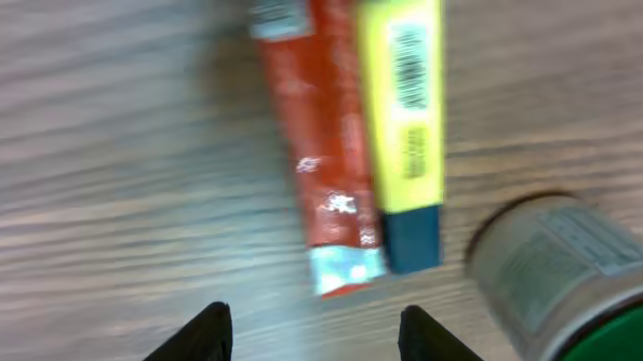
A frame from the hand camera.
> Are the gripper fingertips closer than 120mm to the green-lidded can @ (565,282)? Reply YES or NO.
YES
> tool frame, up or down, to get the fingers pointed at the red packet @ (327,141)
Move up.
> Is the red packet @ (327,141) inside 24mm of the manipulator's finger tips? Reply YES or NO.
NO
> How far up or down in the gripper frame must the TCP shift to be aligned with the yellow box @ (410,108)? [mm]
Target offset 49mm up.
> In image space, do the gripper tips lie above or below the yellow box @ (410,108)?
The gripper tips appear below the yellow box @ (410,108) in the picture.
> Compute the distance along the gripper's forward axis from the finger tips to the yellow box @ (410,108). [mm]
Roughly 43mm.
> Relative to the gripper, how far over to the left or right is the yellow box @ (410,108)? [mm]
Best guess: 30mm to the right.
